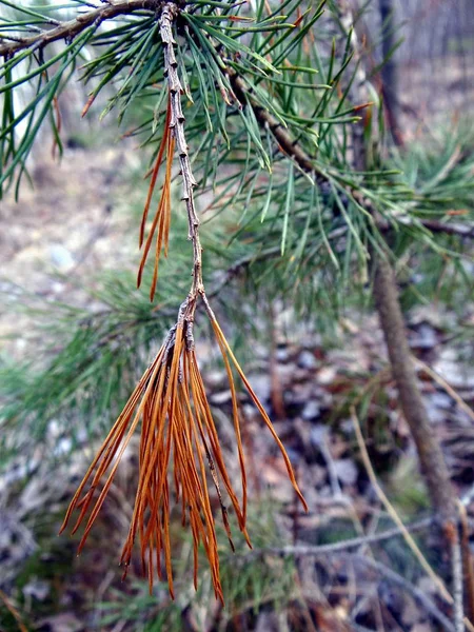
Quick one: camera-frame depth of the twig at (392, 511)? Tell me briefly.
The twig at (392, 511) sits 26.5 inches from the camera.
